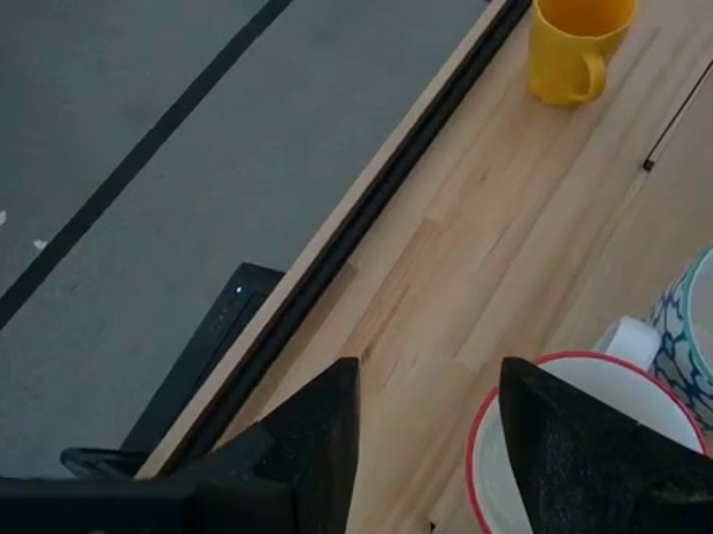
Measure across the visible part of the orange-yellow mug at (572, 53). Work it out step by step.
True size ≈ 7.7 cm
Endpoints: (528, 53), (613, 53)
Size in the image = 613 - 528 = 85 px
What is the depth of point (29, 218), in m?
1.58
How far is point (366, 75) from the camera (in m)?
1.67
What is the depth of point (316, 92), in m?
1.66
